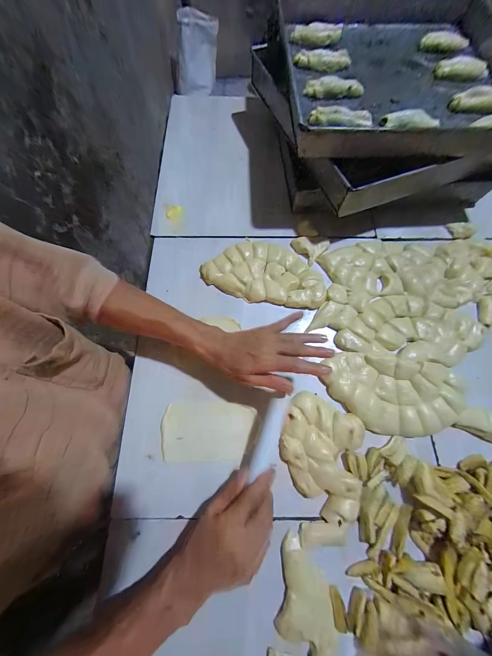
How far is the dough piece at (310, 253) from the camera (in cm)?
43.6
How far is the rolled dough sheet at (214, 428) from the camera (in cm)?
34.1
